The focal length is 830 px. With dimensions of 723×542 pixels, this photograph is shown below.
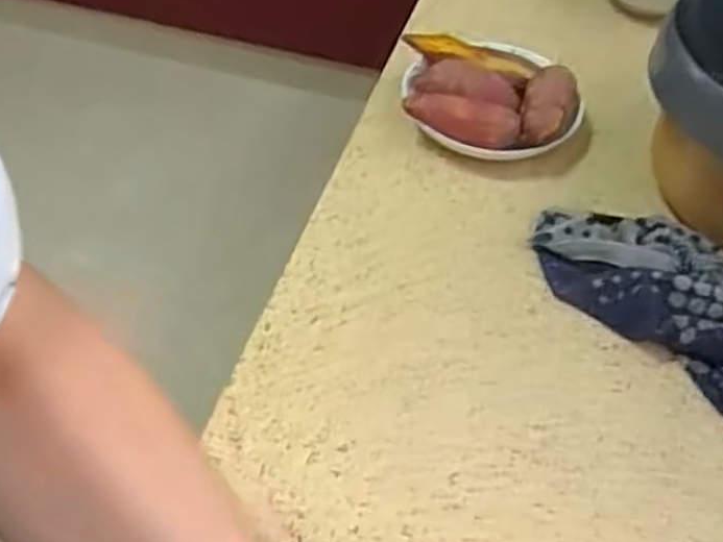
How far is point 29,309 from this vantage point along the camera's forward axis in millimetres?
309

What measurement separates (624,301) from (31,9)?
2.283 m

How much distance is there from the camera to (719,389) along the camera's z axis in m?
0.598

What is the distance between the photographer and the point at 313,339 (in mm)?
638

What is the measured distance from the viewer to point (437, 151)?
79.3 cm

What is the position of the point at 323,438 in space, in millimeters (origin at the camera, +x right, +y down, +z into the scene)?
(-24, 117, 579)

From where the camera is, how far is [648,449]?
0.575m

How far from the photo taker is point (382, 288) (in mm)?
666

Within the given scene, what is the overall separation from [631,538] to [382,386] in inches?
7.97

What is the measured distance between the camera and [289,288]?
668 mm

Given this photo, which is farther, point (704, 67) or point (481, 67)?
point (481, 67)

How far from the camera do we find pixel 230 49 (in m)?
2.270

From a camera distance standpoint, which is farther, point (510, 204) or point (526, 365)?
point (510, 204)

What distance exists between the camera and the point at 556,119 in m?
0.750

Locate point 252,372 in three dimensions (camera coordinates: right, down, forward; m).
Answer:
(-0.078, 0.075, 0.616)

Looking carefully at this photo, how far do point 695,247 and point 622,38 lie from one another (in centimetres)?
41.2

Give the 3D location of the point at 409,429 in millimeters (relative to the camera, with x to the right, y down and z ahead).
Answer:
(36, 114, 587)

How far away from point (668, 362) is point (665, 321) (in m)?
0.032

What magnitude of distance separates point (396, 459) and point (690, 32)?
0.414m

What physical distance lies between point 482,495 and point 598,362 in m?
0.153
